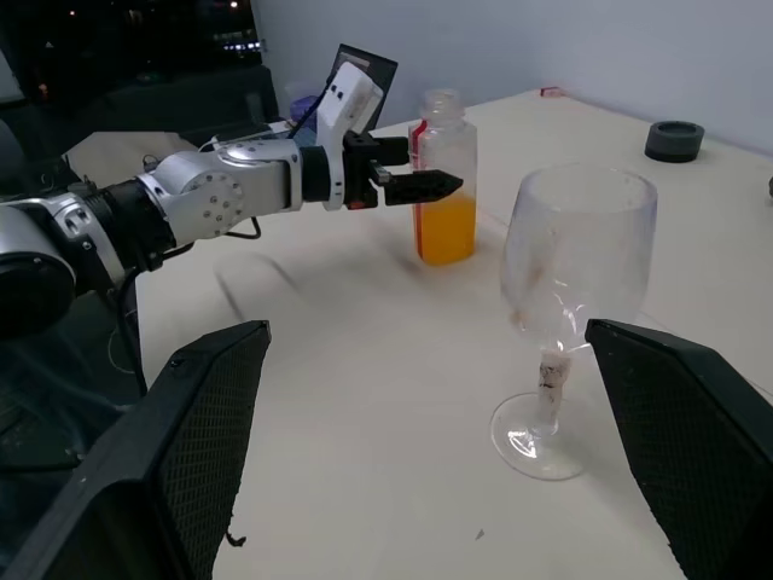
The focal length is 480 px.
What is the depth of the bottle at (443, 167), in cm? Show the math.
True size ~ 15.8 cm
Opposite edges: (443, 90), (443, 265)
Size in the image = 265 - 90 = 175 px
Distance from the camera = focal length * true size / size in the image = 480 * 15.8 / 175 = 43.3 cm
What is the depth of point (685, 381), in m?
0.072
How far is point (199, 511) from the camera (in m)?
0.067
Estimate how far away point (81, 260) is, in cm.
31.2
